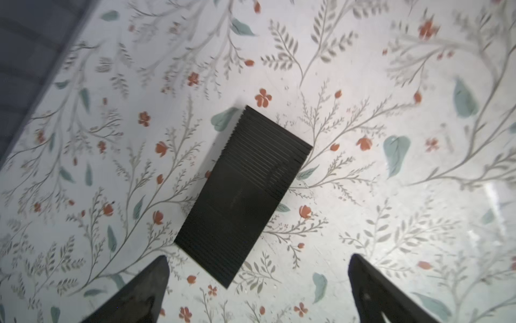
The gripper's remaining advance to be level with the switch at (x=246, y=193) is 7.1 centimetres.
